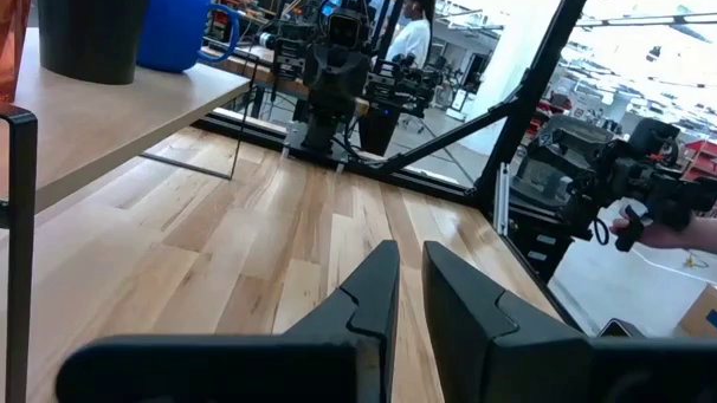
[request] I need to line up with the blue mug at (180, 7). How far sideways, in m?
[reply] left 0.209
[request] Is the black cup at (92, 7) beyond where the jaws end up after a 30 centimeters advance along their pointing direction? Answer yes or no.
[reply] no
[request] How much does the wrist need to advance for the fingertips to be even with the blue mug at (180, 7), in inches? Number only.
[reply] 12.4
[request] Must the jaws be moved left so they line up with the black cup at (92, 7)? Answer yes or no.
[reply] yes
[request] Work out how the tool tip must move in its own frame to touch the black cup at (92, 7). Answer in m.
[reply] left 0.218; up 0.088; forward 0.203
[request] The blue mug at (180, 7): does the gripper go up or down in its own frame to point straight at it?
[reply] up
